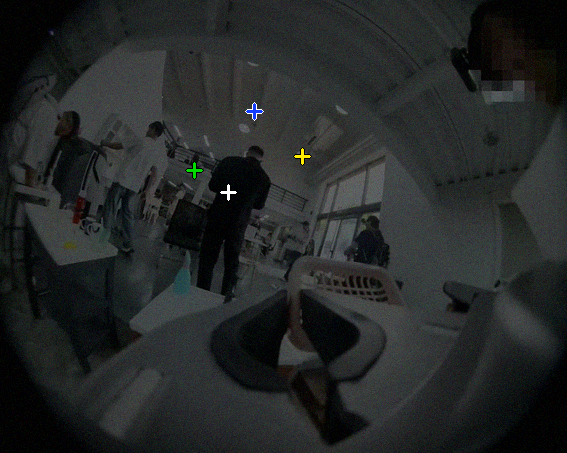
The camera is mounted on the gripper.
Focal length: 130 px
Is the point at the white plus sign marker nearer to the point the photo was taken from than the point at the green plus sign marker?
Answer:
yes
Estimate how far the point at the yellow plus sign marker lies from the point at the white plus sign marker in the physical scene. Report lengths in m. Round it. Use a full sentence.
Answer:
The distance of the point at the white plus sign marker from the point at the yellow plus sign marker is about 5.3 m.
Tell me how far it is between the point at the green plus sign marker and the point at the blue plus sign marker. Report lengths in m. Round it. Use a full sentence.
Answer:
The real-world distance between the point at the green plus sign marker and the point at the blue plus sign marker is approximately 3.9 m.
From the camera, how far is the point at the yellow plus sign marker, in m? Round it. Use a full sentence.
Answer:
The distance between the lens and the point at the yellow plus sign marker is 5.5 m.
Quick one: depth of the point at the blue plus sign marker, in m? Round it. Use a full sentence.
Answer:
The point at the blue plus sign marker appears at a camera distance of 4.8 m.
